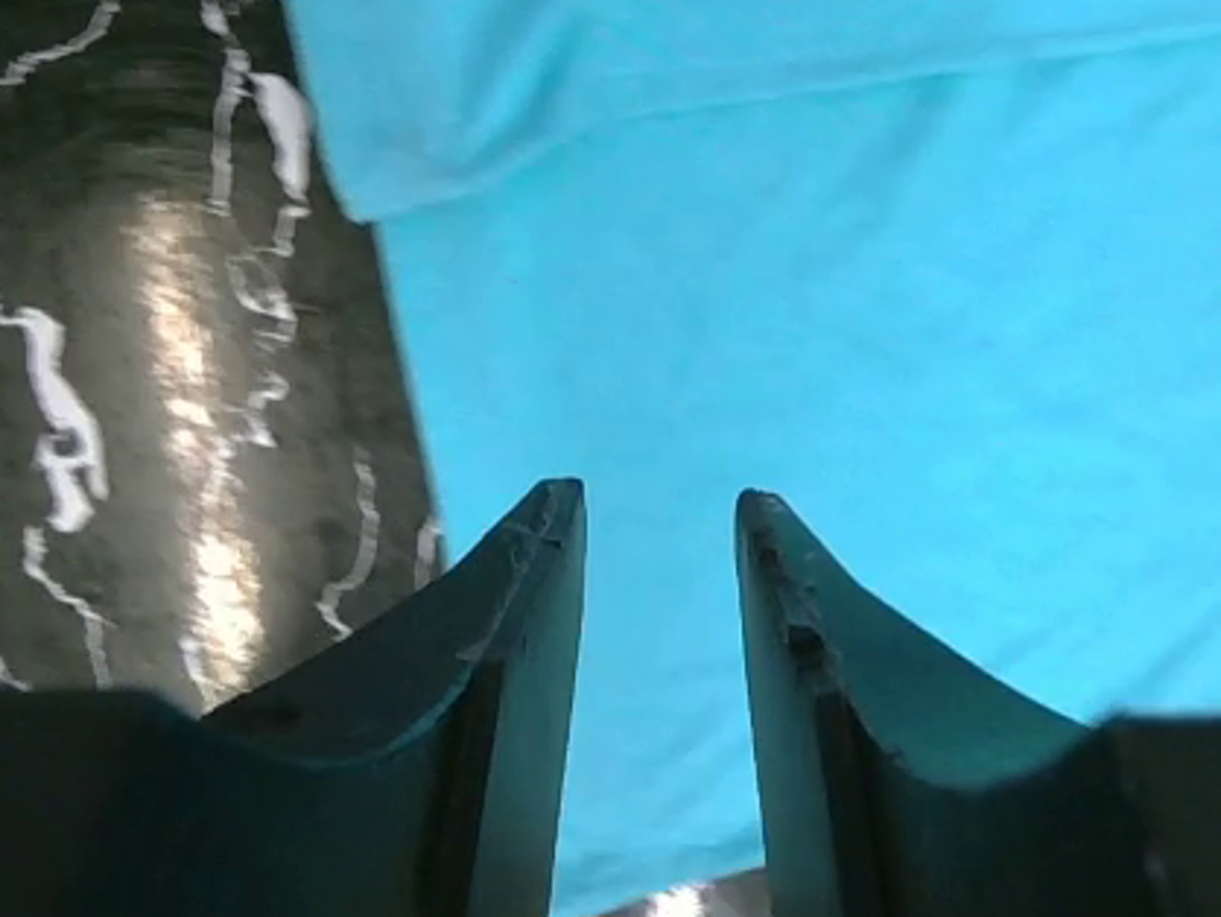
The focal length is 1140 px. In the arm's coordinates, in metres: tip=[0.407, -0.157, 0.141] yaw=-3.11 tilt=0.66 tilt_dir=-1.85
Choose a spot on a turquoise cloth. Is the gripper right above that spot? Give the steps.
Turquoise cloth: pixel (997, 106)
Where the gripper would land: (541, 318)
Error right in the picture ≈ 0.112 m
Error up in the picture ≈ 0.049 m
Picture right, in the arm's axes = (cos(yaw), sin(yaw)) = (cos(-3.11), sin(-3.11)) = (-1.000, -0.032)
Picture up, in the arm's axes = (-sin(yaw), cos(yaw)) = (0.032, -1.000)
Move = error right × picture right + error up × picture up = 0.112 × (-1.000, -0.032) + 0.049 × (0.032, -1.000) = (-0.110, -0.053) m
New position = tip + move = (0.407, -0.157) + (-0.110, -0.053) = (0.297, -0.210) m
Distance to move = √((-0.110)² + (-0.053)²) = 0.122 m
Lined up (within 0.02 m)? 0.122 ≥ 0.02, so no
